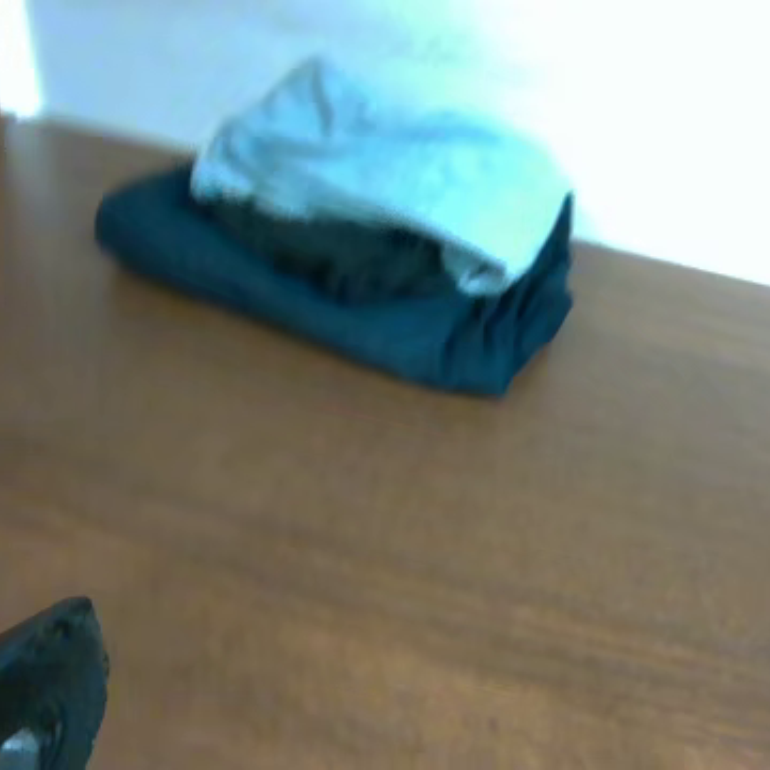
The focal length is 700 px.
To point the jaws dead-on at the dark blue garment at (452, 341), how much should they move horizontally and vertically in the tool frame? 0.002 m right; 0.074 m down
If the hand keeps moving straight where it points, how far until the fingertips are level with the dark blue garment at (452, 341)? roughly 0.283 m
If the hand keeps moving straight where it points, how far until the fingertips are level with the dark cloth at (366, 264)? roughly 0.310 m
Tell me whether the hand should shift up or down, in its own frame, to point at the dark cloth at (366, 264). down
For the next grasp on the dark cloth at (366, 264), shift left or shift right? left
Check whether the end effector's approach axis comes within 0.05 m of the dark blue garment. no
